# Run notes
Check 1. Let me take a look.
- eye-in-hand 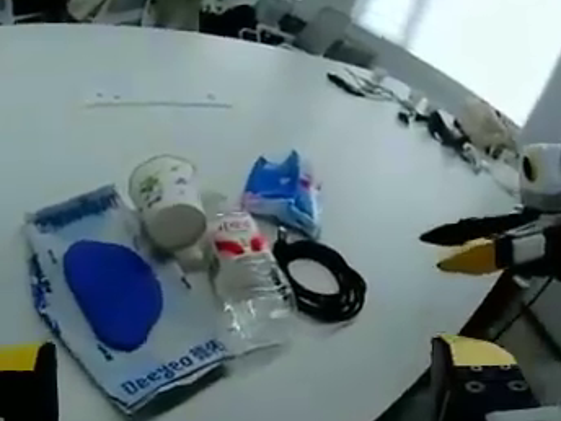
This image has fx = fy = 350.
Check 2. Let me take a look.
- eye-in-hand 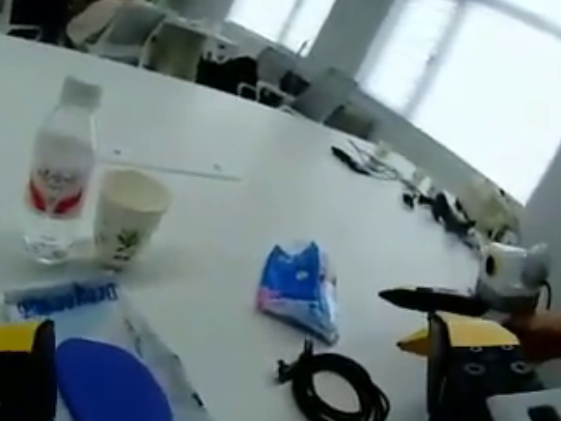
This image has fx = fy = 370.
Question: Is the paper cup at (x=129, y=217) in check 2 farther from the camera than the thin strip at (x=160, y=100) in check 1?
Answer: Nope

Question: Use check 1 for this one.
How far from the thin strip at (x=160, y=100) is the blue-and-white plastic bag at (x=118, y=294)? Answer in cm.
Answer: Roughly 42.9 centimetres

